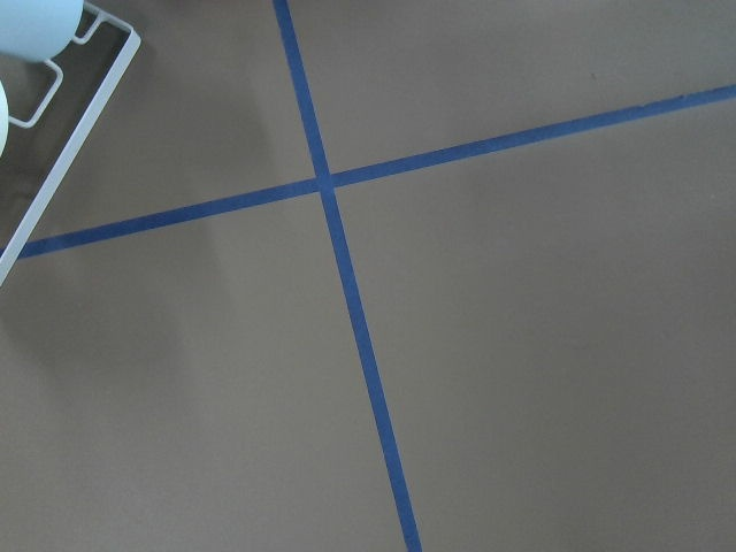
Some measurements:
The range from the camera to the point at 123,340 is 354 mm.
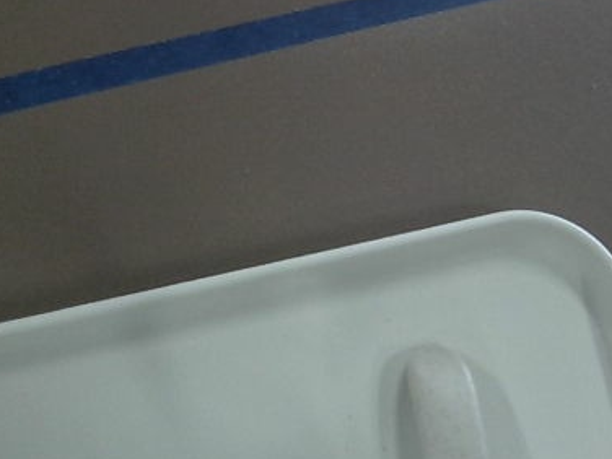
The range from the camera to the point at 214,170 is 216 mm.
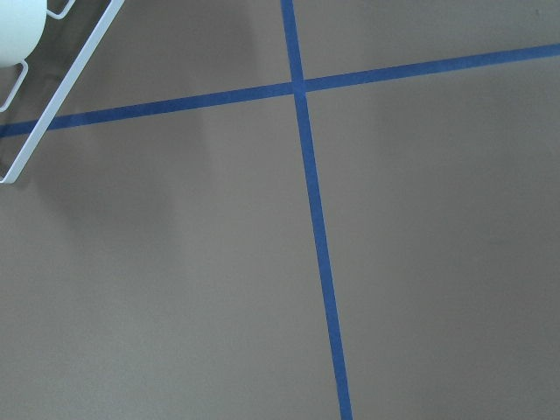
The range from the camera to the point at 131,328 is 346 mm.
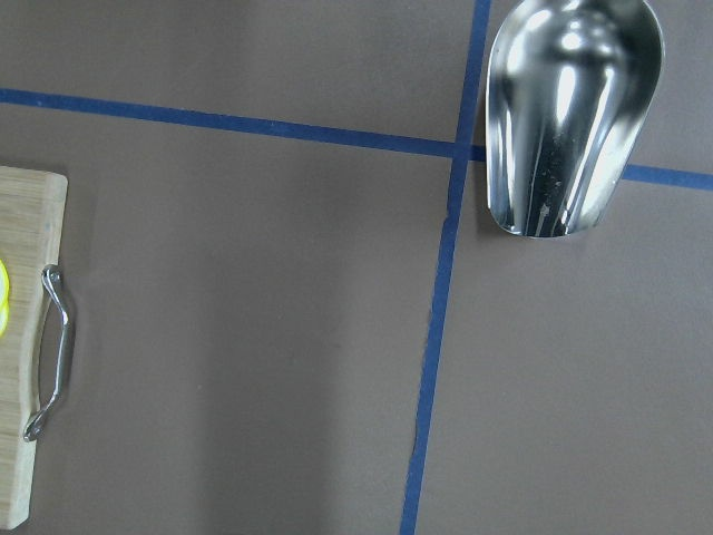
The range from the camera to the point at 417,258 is 338 mm.
